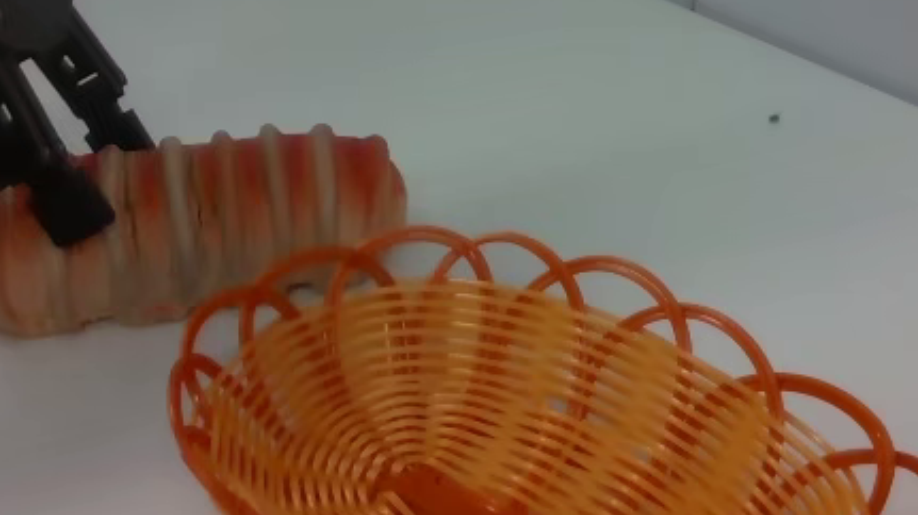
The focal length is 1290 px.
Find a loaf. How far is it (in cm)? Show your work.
Position in the image: (235, 211)
Edges: (157, 148), (178, 317)
Size in the image = sqrt((178 - 157)^2 + (317 - 148)^2) = 170 px
True size ≈ 5.4 cm
Depth = focal length * true size / size in the image = 1290 * 5.4 / 170 = 41.0 cm
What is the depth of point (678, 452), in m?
0.30
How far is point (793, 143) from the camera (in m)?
0.50
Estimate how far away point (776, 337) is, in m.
0.38
